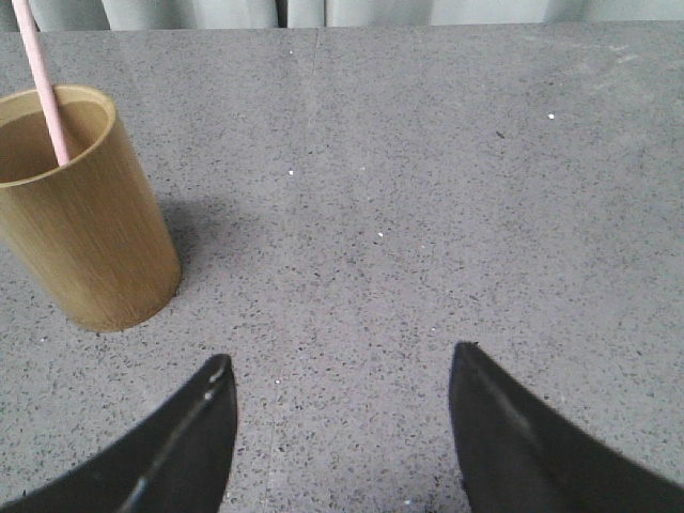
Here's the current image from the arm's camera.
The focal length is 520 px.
Question: From the viewpoint of someone looking out from the camera, is the cup on their left or right?
Answer: left

Question: If I crop the image to keep only what lies right of the gripper, will the cup still be in the crop?
Answer: no

